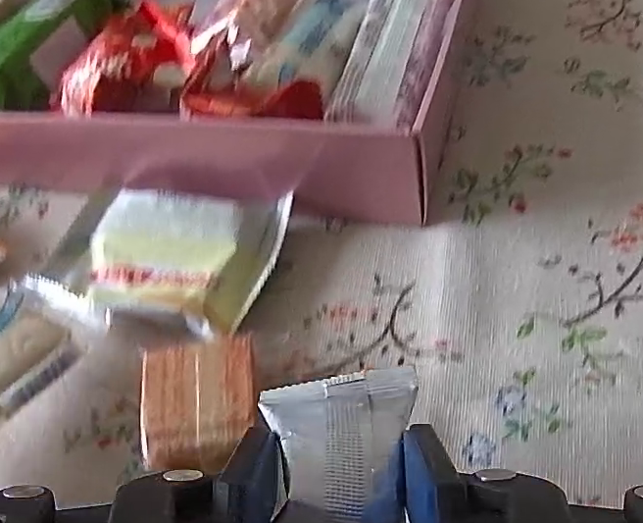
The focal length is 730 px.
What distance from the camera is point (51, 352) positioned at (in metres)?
0.23

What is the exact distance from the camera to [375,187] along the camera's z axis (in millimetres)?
254

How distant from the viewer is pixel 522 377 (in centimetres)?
21.5

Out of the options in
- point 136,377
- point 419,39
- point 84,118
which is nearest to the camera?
point 136,377

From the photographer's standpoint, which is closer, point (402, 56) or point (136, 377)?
point (136, 377)

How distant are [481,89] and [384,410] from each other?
8.47 inches

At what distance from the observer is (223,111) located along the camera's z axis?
25.6 cm

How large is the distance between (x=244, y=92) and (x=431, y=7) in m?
0.10

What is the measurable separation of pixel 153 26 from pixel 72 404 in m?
0.16

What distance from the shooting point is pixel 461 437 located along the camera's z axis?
8.16 inches

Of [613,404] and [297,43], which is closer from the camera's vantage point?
[613,404]

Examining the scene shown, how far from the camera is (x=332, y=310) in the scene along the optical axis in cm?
24.6

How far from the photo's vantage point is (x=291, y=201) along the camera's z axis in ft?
0.87

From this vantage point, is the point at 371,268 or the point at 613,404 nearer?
the point at 613,404

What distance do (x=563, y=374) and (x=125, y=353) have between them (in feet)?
0.48

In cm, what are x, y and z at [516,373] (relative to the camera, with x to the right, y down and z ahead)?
(5.9, 3.4, 21.6)

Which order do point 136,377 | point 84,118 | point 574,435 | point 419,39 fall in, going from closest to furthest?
point 574,435
point 136,377
point 84,118
point 419,39

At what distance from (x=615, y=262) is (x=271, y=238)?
0.394 feet

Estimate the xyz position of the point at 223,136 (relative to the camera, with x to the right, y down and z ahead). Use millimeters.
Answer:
(-34, -44, 255)

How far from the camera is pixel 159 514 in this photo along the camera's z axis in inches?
3.30

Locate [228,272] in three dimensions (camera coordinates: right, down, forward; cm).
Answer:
(-3.2, 0.4, 24.8)

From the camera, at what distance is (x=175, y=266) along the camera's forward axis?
0.25 m

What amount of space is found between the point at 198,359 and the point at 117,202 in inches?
3.69
